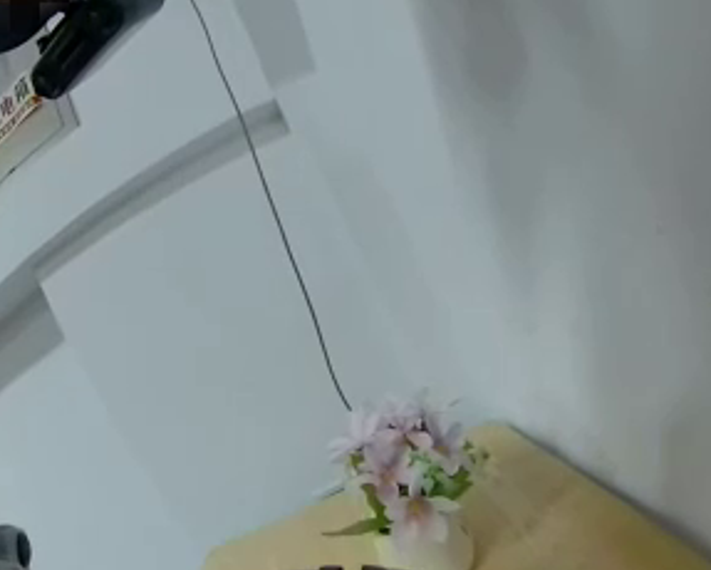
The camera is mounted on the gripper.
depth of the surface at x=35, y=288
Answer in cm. 82.2 centimeters
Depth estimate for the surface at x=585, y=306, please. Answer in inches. 12.7 inches
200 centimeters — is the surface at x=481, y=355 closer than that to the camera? Yes
